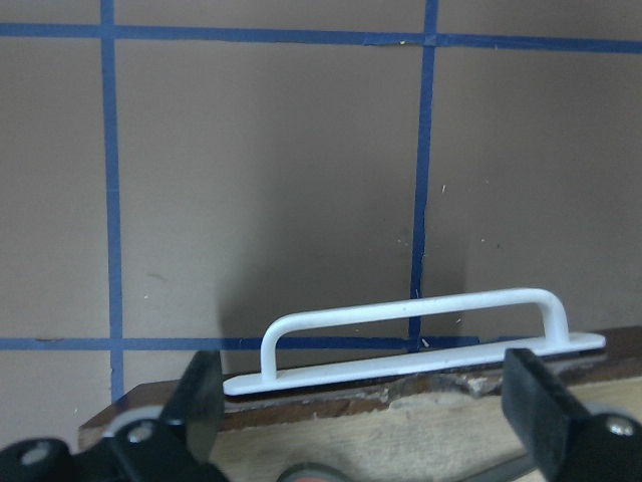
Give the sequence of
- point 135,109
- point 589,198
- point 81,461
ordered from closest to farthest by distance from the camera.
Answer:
1. point 81,461
2. point 135,109
3. point 589,198

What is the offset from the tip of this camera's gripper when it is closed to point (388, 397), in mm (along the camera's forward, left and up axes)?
(57, -16, -34)

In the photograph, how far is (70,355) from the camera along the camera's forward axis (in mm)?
375

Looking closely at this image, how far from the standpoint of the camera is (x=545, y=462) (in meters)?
0.112

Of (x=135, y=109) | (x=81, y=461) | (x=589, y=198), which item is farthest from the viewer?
(x=589, y=198)

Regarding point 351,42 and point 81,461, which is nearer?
point 81,461

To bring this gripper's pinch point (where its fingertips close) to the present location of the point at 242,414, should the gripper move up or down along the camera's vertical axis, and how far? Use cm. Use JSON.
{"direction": "down", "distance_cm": 4.0}

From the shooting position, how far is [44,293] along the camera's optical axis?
0.369m

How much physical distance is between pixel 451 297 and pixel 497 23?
0.238m

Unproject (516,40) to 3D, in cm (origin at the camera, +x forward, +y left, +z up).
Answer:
(36.5, -14.6, 15.5)

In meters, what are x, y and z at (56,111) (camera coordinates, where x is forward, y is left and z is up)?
(0.355, 0.207, 0.097)

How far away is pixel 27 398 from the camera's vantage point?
0.377 m

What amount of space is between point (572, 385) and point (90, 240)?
13.44 inches

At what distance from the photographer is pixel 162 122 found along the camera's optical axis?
0.360 m

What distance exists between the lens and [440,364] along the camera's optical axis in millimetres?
237

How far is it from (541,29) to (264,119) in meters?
0.227

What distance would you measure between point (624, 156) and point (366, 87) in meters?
0.217

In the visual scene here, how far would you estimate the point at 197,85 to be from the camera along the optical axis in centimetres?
35.8

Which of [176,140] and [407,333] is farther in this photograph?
[407,333]

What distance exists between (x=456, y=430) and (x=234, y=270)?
0.200m

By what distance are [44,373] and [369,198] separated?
0.971ft

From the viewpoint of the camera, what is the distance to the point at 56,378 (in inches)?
14.82

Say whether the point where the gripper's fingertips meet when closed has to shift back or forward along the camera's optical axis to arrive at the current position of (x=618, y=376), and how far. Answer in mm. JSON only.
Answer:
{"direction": "forward", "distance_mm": 62}

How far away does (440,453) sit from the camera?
283 mm

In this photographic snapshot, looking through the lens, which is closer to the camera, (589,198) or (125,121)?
(125,121)

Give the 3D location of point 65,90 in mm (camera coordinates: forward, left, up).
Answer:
(354, 199, 113)

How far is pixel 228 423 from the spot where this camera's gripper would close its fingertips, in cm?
8.8
